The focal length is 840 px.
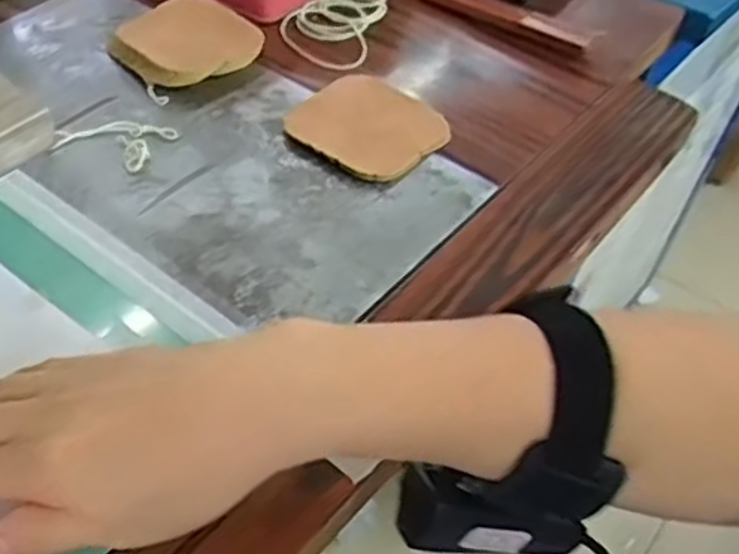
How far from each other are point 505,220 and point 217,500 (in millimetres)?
254

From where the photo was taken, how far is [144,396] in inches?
11.03

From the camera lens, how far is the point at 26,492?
0.285 meters

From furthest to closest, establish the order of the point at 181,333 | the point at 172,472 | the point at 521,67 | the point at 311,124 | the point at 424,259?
the point at 521,67 > the point at 311,124 > the point at 424,259 > the point at 181,333 > the point at 172,472

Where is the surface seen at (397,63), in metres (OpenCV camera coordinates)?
(0.017, -0.143, 0.575)

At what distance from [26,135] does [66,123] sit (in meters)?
0.172

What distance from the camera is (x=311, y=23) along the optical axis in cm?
58.3

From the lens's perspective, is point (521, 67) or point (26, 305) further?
point (521, 67)

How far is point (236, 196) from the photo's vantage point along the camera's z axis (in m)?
0.461

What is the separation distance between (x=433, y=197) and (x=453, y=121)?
77 mm

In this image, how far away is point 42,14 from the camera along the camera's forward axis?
0.570 m

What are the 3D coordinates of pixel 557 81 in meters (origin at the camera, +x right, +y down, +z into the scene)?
(0.118, -0.126, 0.568)

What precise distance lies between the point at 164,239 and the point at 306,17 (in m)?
0.231

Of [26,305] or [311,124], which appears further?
[311,124]

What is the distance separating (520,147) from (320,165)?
121mm

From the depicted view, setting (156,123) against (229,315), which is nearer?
(229,315)

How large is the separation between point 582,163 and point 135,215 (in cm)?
25.9

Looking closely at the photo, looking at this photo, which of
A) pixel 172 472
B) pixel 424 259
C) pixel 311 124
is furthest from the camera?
pixel 311 124

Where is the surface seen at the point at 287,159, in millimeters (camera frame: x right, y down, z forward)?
(-49, -69, 487)

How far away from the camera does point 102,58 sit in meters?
0.539

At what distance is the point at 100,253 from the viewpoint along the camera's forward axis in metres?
0.421

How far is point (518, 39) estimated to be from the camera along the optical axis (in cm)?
58.9

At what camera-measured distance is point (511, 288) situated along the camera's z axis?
441 millimetres
